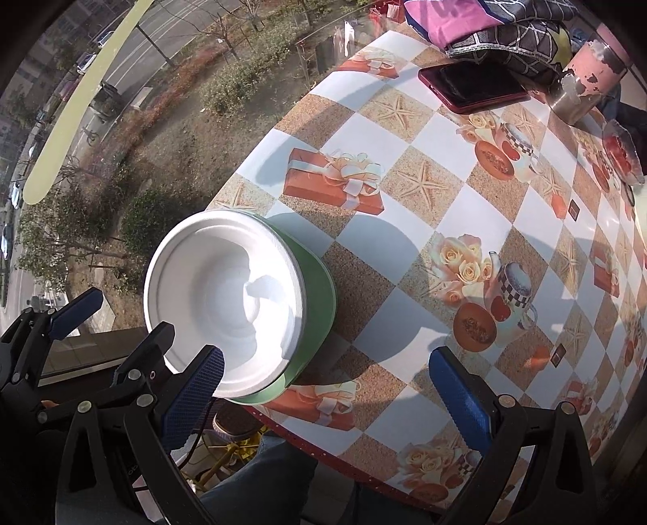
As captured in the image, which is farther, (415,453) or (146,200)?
(146,200)

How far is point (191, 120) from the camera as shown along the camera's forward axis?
84.3cm

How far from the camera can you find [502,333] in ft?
0.605

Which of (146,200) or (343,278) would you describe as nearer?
(343,278)

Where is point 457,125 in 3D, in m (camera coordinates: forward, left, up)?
(0.195, -0.134, 0.154)

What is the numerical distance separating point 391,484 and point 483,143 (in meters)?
0.369

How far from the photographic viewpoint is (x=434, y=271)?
0.196 meters

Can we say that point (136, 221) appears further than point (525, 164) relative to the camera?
Yes

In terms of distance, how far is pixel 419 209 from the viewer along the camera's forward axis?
7.84 inches

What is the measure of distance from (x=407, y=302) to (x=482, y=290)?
0.071m

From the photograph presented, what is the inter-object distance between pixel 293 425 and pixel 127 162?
54.47 inches

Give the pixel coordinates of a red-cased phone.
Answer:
(473, 87)

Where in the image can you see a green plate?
(319,299)

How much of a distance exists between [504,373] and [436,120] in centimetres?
25.7

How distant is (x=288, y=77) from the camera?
0.807 metres

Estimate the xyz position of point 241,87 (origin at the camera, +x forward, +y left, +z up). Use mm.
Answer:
(818, 369, 830)

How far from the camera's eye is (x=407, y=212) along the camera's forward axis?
200 mm

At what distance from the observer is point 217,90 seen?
0.831 meters

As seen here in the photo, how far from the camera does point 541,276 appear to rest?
180 mm
